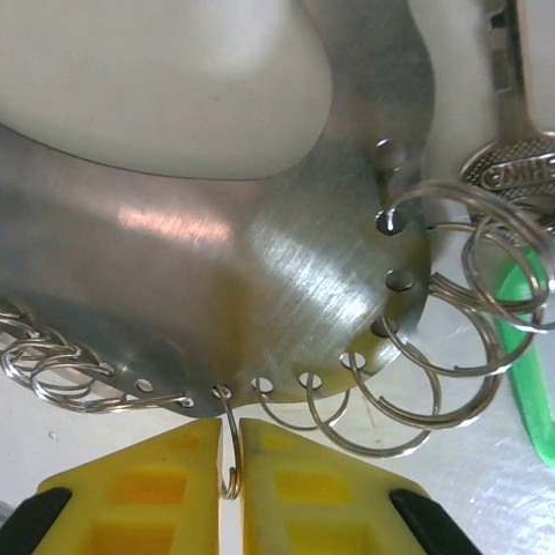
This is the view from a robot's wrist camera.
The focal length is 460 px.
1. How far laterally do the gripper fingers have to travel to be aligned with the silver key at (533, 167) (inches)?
1.5 in right
